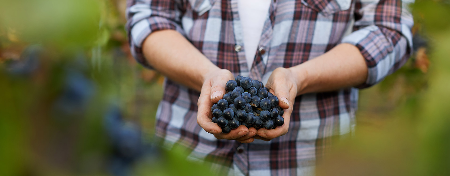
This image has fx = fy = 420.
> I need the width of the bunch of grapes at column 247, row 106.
125 mm
